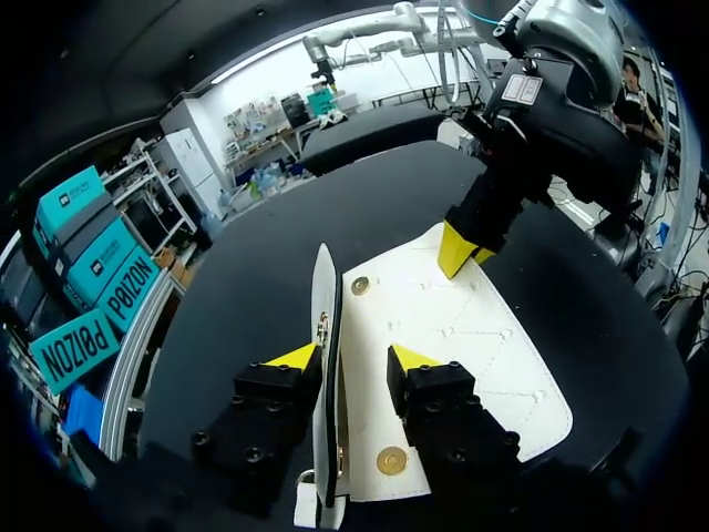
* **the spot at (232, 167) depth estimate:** 414.6 cm
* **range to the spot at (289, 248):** 39.7 cm
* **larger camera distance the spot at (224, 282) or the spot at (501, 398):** the spot at (224, 282)
